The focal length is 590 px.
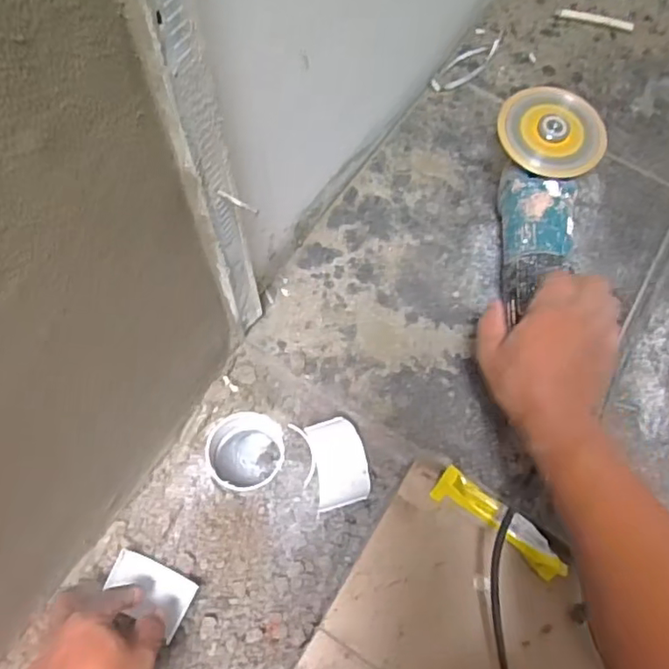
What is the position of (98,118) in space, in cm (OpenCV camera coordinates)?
(-10.2, -9.3, 25.7)

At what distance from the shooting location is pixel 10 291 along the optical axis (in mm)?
265

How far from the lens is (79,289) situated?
0.310 metres

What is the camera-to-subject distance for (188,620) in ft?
1.698

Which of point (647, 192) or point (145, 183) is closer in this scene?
point (145, 183)

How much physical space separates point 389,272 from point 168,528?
32.0 cm

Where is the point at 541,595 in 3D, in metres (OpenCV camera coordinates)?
(0.170, 0.213, 0.486)

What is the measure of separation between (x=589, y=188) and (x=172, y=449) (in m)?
0.500

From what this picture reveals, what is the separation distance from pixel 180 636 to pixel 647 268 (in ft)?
1.806

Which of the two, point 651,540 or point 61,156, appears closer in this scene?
point 61,156

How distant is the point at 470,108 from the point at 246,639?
58.2 centimetres

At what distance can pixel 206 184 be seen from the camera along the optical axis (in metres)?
0.334

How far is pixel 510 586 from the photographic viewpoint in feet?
1.588

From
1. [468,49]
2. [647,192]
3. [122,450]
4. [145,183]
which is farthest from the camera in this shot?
[468,49]

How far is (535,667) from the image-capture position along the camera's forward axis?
0.470 meters

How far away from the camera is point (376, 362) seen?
0.542m

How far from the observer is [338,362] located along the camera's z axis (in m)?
0.534

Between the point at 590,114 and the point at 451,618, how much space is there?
454 millimetres

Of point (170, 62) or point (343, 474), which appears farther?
point (343, 474)

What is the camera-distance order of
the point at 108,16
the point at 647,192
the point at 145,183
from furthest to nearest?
the point at 647,192 → the point at 145,183 → the point at 108,16

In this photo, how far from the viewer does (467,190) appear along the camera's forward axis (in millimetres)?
614

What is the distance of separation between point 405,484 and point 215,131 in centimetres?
33.9

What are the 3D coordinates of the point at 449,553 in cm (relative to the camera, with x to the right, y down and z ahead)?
(9.7, 18.5, 50.0)
